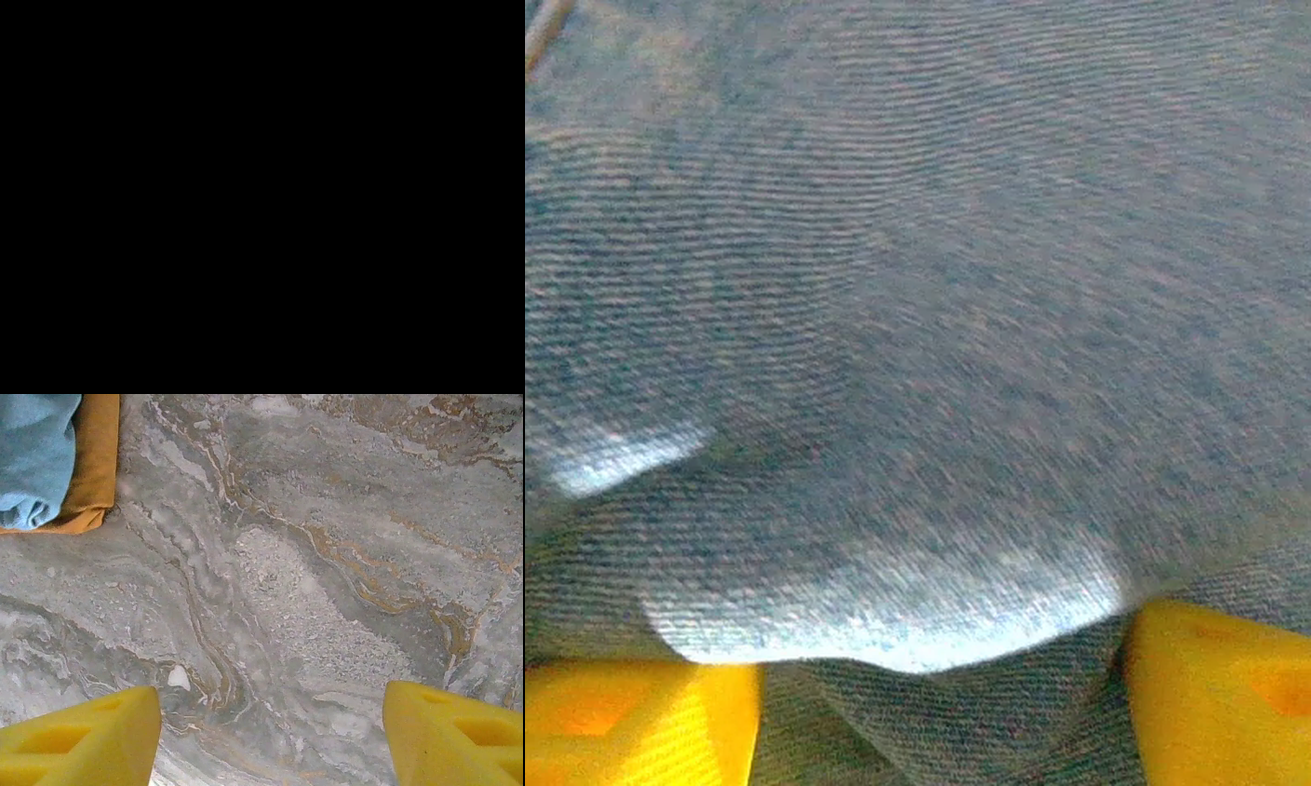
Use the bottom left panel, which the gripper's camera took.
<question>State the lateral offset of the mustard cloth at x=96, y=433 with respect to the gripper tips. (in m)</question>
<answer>0.147 metres left, approximately.</answer>
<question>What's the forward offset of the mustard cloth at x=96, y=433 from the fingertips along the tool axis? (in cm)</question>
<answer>About 25.9 centimetres, forward only.</answer>
